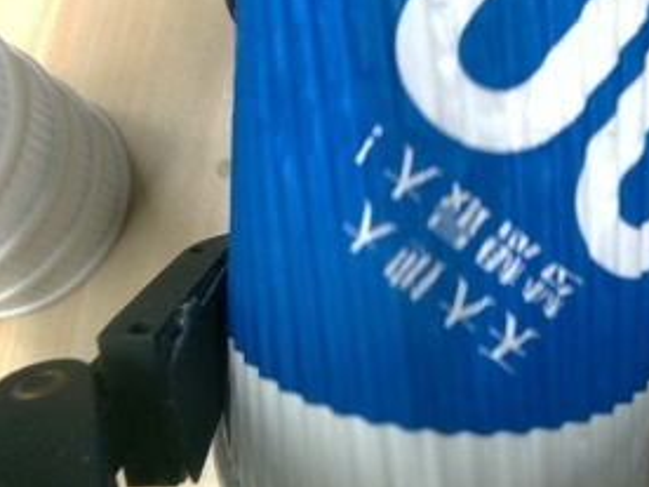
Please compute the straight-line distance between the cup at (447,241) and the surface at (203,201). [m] approximately 0.131 m
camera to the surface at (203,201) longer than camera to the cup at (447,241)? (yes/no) yes
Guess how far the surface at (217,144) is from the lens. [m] approximately 0.170 m
